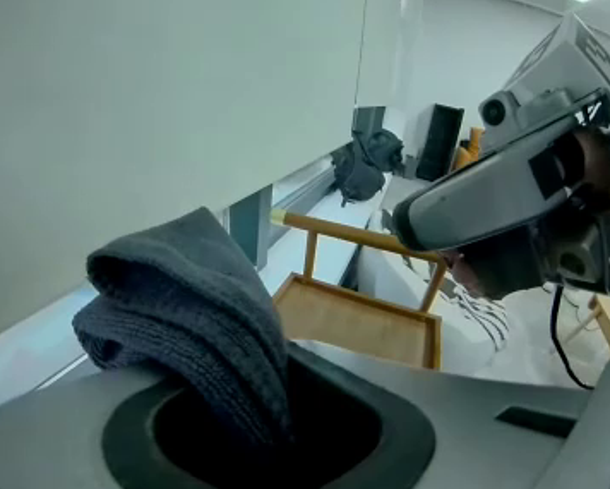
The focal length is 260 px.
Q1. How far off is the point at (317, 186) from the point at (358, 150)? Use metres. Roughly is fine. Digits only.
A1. 0.3

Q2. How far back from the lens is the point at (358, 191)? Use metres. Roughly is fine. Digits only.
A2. 1.5

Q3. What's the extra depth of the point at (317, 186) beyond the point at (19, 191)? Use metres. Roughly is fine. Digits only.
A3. 1.3

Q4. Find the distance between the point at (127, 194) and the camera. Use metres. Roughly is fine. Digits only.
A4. 0.3

